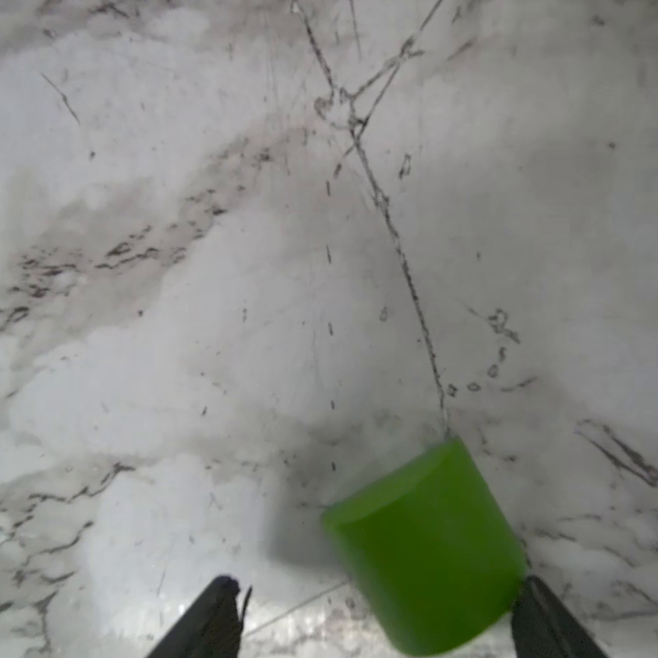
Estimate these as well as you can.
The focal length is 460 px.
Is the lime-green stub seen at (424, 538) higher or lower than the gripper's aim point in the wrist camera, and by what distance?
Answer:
A correction of 0.019 m up.
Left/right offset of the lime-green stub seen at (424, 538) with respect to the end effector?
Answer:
Probably 0.008 m to the right.
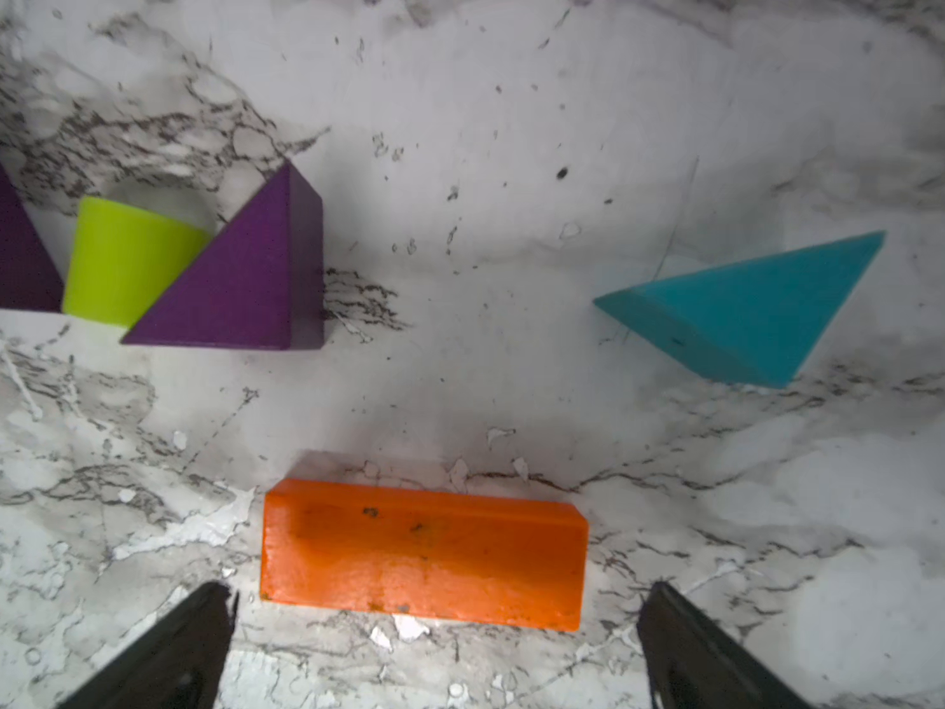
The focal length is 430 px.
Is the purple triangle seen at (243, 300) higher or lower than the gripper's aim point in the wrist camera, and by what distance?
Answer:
A correction of 0.057 m up.
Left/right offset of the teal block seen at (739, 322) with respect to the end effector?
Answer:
Probably 0.068 m to the right.
